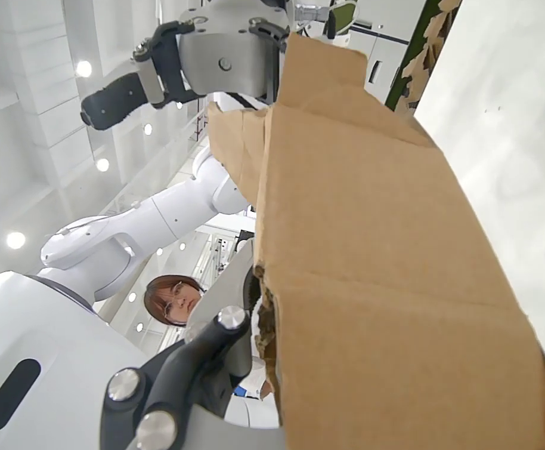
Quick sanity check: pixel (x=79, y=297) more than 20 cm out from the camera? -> Yes
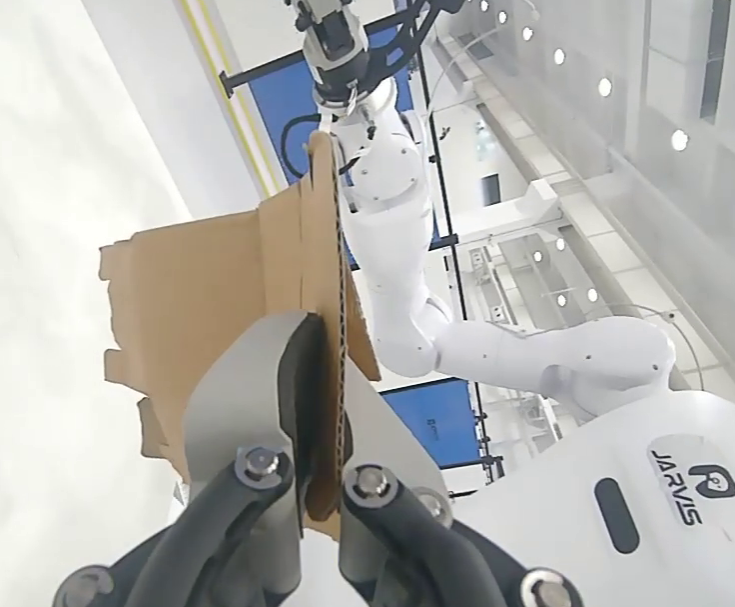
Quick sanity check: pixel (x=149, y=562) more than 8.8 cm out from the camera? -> No
